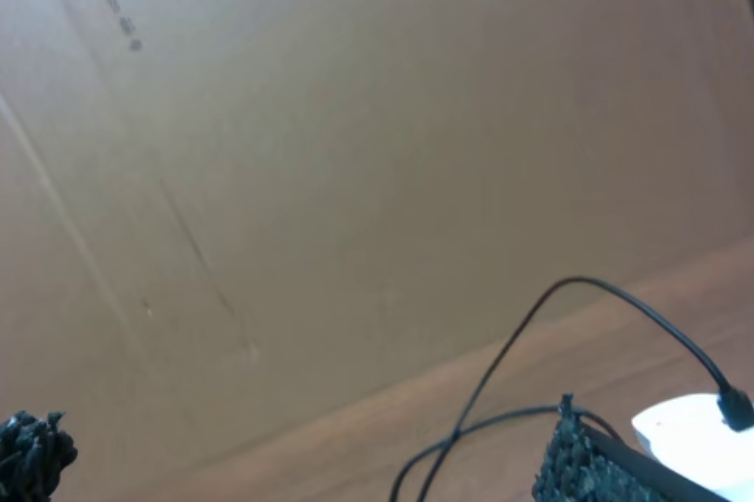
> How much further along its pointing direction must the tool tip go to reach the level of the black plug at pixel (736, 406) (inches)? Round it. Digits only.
6
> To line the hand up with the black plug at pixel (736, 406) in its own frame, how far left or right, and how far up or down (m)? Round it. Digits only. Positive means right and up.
+0.23, -0.12
